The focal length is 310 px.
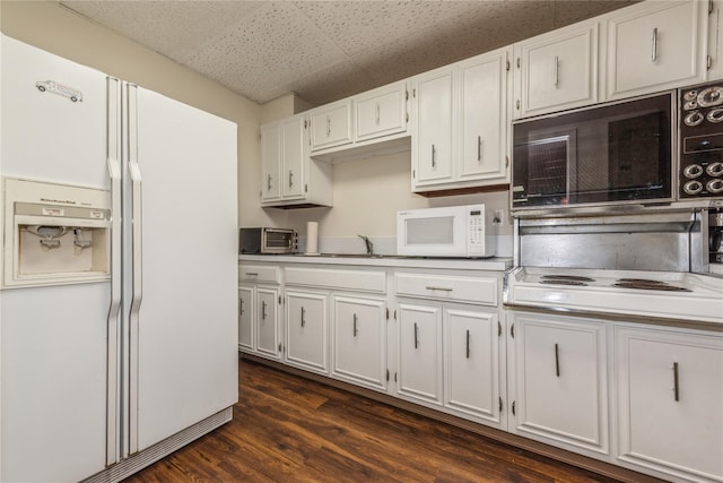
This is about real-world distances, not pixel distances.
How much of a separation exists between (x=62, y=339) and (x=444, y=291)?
1.71m

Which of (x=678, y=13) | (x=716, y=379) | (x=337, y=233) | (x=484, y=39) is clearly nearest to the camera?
(x=716, y=379)

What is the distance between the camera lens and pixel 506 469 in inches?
56.9

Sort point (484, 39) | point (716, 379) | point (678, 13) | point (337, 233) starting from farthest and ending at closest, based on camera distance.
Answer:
point (337, 233), point (484, 39), point (678, 13), point (716, 379)

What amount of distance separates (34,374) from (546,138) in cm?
250

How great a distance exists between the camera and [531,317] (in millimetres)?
1546

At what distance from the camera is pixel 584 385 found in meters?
1.43

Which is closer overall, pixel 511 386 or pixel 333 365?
pixel 511 386

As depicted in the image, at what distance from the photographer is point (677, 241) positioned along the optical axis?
1616mm

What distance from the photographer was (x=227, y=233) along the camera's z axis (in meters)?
1.75

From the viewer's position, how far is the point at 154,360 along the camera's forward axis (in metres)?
1.43

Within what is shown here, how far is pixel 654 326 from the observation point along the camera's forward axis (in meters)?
1.29

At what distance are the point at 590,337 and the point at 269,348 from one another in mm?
2134

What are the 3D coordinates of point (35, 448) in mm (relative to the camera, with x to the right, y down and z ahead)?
(-1155, 733, 1113)

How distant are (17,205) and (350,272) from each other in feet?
5.12

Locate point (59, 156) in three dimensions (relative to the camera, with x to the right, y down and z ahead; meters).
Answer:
(-1.12, -0.31, 1.17)

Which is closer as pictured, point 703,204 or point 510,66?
point 703,204

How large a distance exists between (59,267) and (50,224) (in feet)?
0.61

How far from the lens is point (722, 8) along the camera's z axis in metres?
1.40

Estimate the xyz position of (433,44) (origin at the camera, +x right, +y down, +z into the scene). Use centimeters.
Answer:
(52, -142, 227)

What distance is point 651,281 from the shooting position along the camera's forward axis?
156cm

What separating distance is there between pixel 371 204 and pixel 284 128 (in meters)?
1.08

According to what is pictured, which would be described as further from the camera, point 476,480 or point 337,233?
point 337,233
